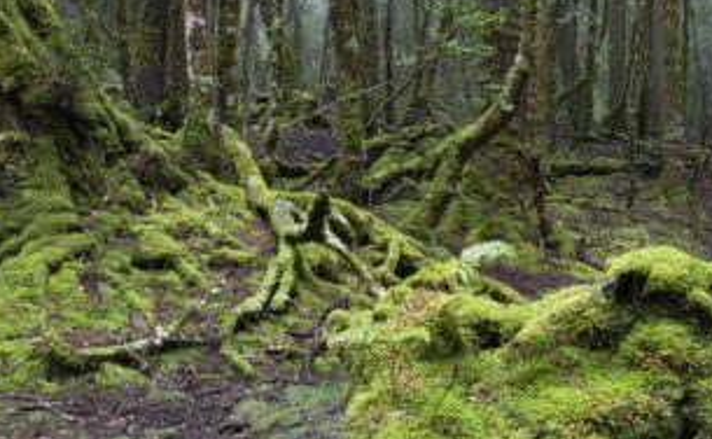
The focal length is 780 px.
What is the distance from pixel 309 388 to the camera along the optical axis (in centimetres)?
534

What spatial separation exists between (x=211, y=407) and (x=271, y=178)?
16.6 ft

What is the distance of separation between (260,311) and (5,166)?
238cm

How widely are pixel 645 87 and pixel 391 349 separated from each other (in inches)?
658

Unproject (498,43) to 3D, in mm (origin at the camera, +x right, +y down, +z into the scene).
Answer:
(1894, -2340, 10090)

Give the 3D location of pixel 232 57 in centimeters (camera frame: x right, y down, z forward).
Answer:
(-145, -193, 927)

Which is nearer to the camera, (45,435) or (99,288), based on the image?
(45,435)

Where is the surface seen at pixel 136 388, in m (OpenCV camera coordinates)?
(-1.38, 1.06, 5.17)

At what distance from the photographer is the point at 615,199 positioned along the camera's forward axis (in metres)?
14.1

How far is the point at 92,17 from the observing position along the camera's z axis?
36.7 ft

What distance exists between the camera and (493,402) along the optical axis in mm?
3008

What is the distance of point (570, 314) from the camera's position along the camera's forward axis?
10.6 ft

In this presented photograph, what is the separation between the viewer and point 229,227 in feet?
25.5

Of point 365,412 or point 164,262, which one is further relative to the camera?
point 164,262

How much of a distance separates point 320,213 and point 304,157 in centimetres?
774

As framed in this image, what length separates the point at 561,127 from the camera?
1829cm

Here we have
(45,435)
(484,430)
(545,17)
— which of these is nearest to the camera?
(484,430)

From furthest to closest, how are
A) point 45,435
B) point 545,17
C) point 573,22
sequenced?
point 573,22 → point 545,17 → point 45,435

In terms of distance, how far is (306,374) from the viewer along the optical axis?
18.4 ft

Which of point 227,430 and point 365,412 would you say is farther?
point 227,430

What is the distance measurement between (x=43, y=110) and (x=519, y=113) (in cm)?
570

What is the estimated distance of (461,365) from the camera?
3.22 meters

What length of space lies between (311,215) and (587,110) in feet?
48.2
